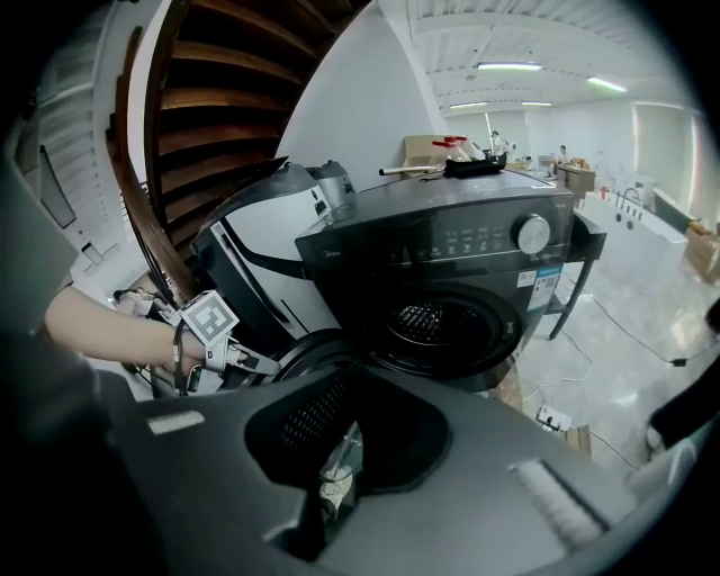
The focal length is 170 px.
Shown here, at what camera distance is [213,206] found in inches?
49.68

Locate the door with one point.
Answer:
(299, 354)

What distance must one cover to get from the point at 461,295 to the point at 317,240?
33.2cm

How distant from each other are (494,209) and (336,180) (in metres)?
1.191

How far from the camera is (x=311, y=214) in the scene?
656 mm

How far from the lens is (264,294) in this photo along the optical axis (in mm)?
699

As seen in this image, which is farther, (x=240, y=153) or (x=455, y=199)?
(x=240, y=153)

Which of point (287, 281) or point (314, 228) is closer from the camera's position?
point (314, 228)

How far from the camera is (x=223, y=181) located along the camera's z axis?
120.2 cm

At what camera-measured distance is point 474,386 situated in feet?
1.961

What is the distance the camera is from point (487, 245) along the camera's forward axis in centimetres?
24.3

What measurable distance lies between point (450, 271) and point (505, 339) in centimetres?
29.8

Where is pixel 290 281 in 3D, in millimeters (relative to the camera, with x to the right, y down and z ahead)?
(-277, -8, 669)

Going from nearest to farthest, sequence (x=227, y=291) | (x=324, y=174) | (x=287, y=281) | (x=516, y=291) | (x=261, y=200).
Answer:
(x=516, y=291) → (x=261, y=200) → (x=287, y=281) → (x=227, y=291) → (x=324, y=174)

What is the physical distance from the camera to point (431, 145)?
107.0cm

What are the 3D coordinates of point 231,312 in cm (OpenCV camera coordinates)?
(-20.0, 4.5, 22.9)

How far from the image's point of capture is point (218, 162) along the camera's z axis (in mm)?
966

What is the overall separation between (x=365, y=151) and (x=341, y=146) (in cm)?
22.5
